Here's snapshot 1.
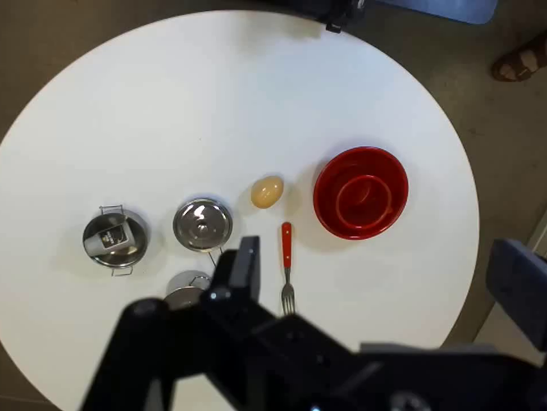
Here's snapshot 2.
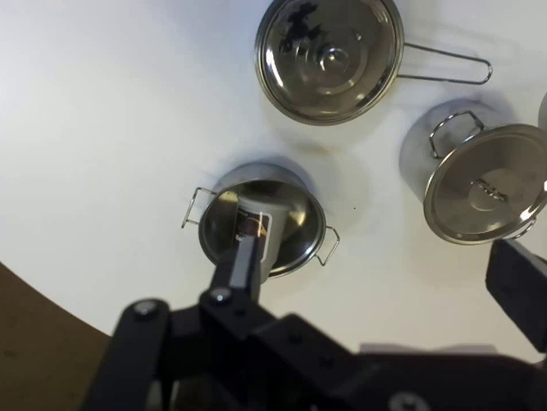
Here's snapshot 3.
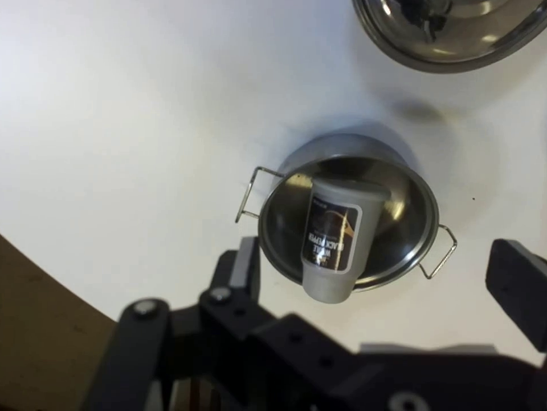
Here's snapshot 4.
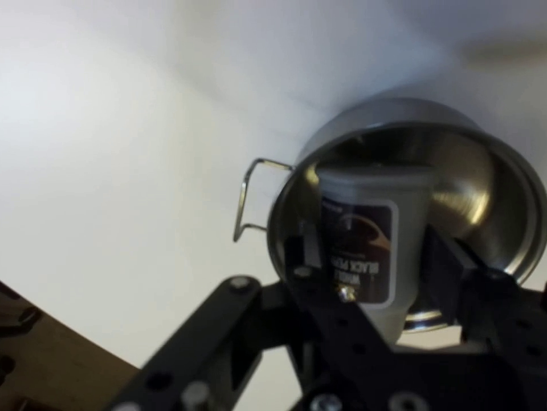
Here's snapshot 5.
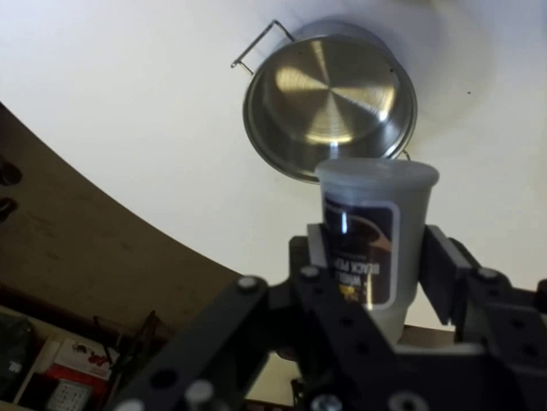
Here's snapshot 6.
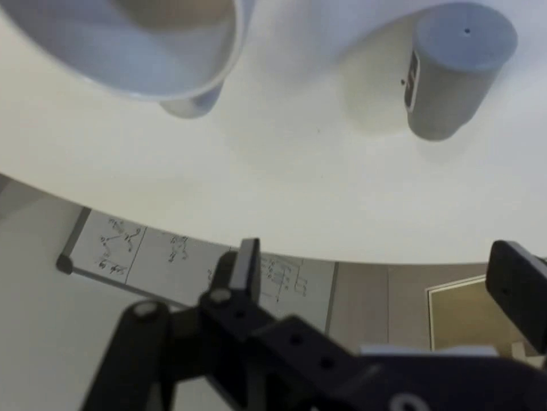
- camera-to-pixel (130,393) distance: 8.3 cm
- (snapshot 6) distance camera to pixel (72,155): 37.3 cm
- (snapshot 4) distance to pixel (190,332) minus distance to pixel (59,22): -6.0 cm
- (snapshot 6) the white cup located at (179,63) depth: 16.6 cm
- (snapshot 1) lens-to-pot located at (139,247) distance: 70.6 cm
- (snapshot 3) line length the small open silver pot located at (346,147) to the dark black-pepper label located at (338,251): 5.5 cm
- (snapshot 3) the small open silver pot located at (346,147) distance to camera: 21.8 cm
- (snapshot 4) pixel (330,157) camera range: 16.3 cm
